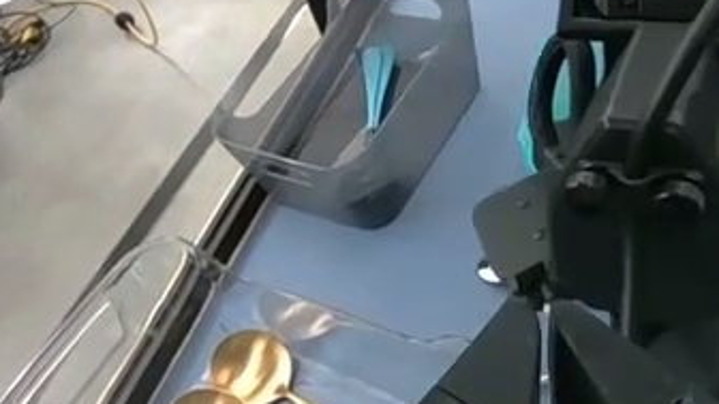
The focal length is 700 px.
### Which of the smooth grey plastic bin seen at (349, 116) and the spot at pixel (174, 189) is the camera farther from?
Out of the smooth grey plastic bin seen at (349, 116) and the spot at pixel (174, 189), the one further from the camera is the spot at pixel (174, 189).

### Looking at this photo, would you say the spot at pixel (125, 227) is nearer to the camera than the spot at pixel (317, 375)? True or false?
False.

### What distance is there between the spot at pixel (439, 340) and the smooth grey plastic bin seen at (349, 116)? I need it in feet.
The real-world distance between the spot at pixel (439, 340) and the smooth grey plastic bin seen at (349, 116) is approximately 0.8 feet.

